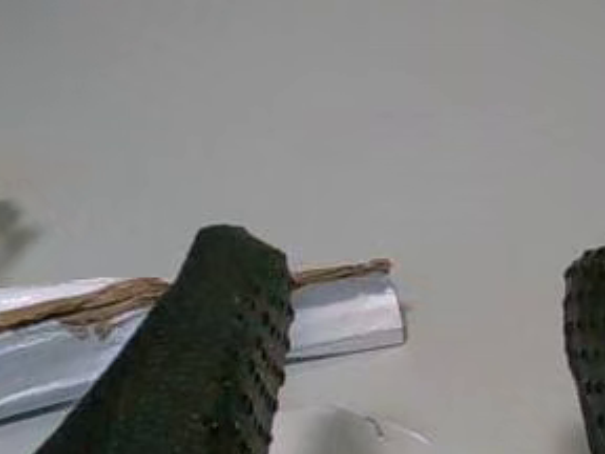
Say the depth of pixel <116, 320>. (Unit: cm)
18.5 centimeters
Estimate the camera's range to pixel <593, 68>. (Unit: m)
0.277 meters
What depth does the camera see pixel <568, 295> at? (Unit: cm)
10.8 centimeters
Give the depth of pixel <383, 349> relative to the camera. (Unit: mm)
182 millimeters
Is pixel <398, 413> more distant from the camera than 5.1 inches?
yes
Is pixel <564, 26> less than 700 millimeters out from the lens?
yes
